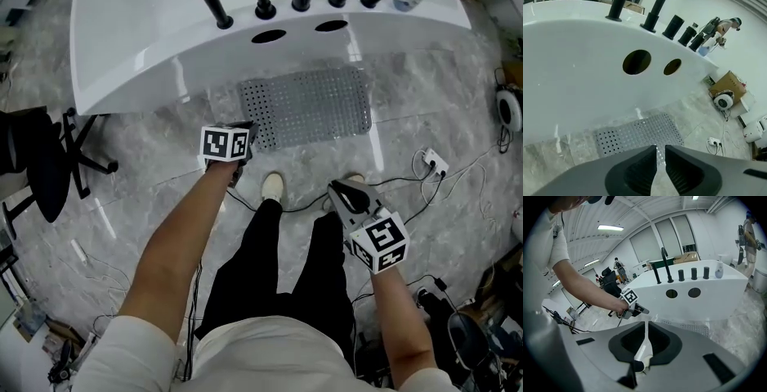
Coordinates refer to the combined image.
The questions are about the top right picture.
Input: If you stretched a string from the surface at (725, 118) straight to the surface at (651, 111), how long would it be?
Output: roughly 157.6 cm
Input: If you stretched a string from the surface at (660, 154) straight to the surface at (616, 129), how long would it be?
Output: roughly 34.6 cm
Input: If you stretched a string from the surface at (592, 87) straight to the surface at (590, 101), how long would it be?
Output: roughly 8.0 cm
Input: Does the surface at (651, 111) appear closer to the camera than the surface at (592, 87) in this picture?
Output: nope
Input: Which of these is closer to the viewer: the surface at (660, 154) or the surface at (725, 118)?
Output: That would be the surface at (660, 154).
